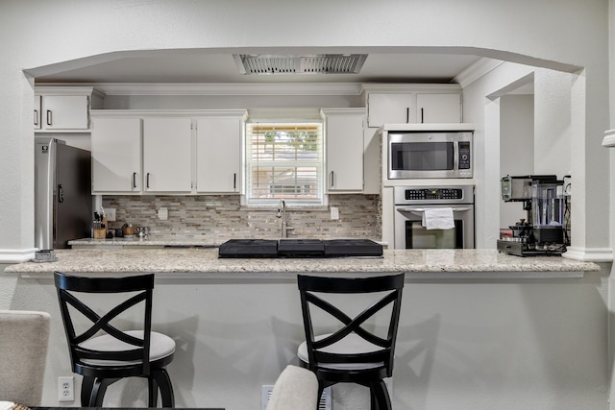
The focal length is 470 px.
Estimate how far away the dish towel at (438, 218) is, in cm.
395.3
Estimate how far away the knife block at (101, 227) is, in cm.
445.7
